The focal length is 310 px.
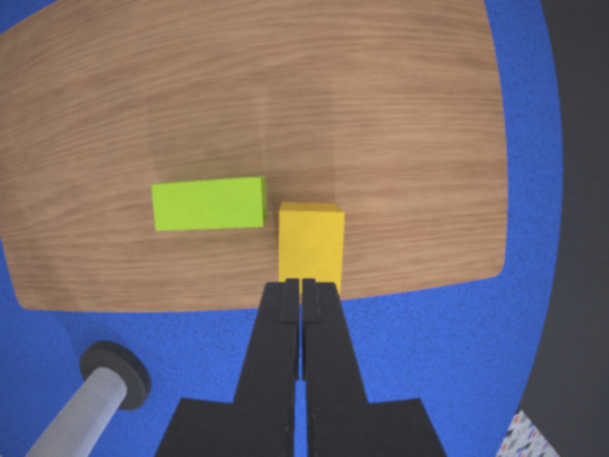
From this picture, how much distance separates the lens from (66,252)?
0.262m

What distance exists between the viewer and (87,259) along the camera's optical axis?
26.4 centimetres

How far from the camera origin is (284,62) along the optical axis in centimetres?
23.6

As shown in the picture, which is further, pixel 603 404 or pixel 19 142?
pixel 603 404

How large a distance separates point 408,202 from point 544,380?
24.17 inches

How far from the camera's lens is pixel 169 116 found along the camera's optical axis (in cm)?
24.1

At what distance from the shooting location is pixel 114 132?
0.791 ft

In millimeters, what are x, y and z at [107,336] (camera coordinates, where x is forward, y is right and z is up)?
(283, -217, -119)

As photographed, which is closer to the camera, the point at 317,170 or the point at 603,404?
the point at 317,170

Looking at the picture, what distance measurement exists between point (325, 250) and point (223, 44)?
7.62 inches

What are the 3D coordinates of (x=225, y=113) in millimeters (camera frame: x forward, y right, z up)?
(243, -65, 95)

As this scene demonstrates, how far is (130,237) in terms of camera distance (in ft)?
0.856

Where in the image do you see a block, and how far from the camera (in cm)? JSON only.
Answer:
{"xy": [310, 242], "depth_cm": 21.6}

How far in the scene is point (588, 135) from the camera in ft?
1.221

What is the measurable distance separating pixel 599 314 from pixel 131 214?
2.326ft

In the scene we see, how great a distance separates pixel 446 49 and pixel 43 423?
752 millimetres

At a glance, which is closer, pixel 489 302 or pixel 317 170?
pixel 317 170

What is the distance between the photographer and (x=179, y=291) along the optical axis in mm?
273
